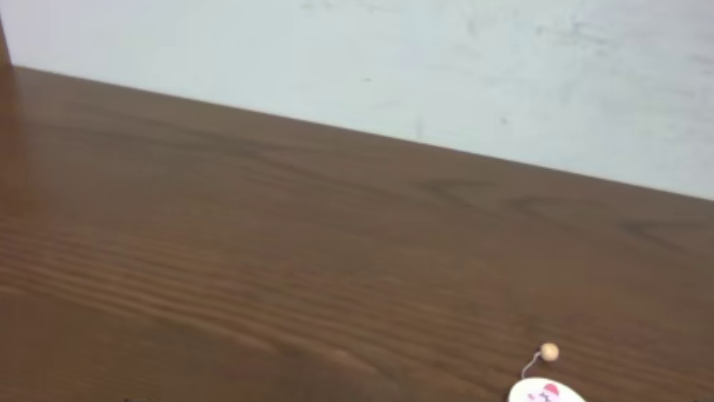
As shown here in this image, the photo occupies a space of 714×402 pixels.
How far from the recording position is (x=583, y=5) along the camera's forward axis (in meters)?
0.508

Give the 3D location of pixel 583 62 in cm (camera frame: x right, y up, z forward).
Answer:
(22.5, 13.7, 53.0)

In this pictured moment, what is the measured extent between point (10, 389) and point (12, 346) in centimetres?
3.4

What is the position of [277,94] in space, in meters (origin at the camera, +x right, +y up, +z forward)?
(-0.087, 0.119, 0.633)

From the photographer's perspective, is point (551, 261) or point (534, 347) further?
point (551, 261)

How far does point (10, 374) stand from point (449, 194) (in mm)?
366

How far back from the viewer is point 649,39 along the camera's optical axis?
50.4cm

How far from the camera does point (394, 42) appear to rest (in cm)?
57.1

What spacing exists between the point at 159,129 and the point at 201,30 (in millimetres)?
124

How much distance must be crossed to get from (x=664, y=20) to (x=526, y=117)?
155mm

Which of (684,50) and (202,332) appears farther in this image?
(684,50)

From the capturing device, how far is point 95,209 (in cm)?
44.3

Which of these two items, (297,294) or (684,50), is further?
(684,50)

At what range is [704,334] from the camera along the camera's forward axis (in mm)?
367

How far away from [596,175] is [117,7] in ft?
1.834

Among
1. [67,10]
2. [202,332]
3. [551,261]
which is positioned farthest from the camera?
[67,10]

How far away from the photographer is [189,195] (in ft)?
1.546

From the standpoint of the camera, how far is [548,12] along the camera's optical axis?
20.39 inches

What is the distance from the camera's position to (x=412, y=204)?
0.495 metres

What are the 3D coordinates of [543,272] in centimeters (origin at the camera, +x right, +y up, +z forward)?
(14.9, -5.7, 42.0)

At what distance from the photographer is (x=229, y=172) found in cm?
51.4

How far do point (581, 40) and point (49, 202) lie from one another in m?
0.491

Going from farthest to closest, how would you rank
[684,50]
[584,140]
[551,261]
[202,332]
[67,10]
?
[67,10]
[584,140]
[684,50]
[551,261]
[202,332]
